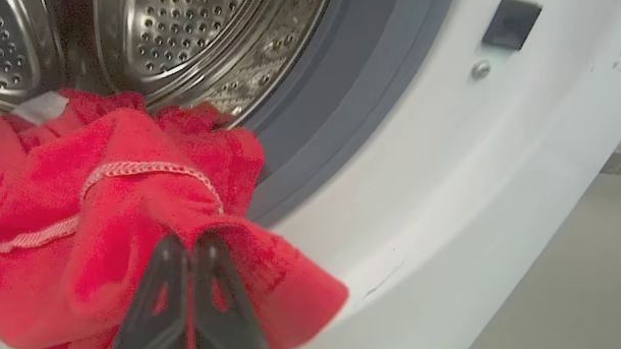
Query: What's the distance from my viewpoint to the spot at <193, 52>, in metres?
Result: around 0.545 metres
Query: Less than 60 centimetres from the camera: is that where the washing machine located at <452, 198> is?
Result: yes
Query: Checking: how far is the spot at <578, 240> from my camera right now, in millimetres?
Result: around 1128 millimetres
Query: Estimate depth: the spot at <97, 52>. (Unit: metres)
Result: around 0.486 metres
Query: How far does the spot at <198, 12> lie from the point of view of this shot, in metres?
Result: around 0.527 metres
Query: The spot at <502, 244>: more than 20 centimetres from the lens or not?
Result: yes
